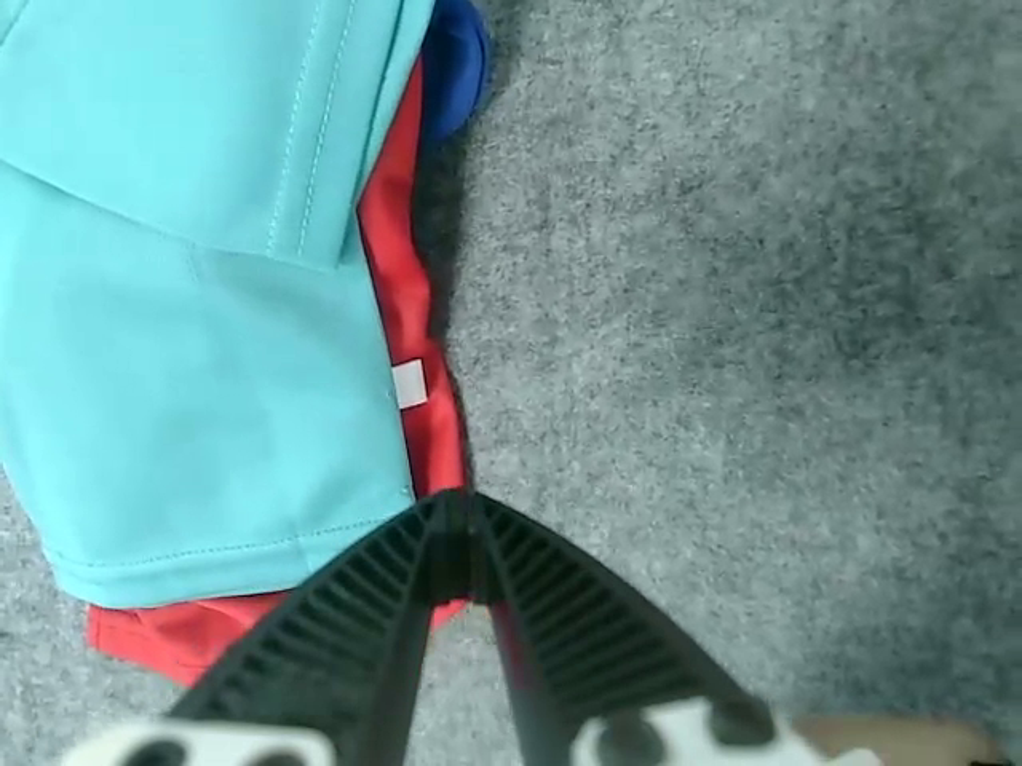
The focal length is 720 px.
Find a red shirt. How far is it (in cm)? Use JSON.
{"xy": [408, 286], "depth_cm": 20.6}
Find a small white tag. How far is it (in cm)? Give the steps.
Location: (408, 383)
Opposite edges: (406, 362), (414, 406)
Span in the image = √((414 − 406)² + (406 − 362)²) = 45 px
Actual span ≈ 1.4 cm
Distance from the camera = focal length × actual span ÷ span in the image = 720 × 1.4 ÷ 45 = 22.4 cm
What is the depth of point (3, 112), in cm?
17.5
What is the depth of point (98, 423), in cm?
20.2
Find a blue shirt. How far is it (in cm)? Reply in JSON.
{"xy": [455, 56], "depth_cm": 19.4}
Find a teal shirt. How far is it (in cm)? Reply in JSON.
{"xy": [178, 318], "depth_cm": 18.6}
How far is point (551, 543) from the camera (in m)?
0.114
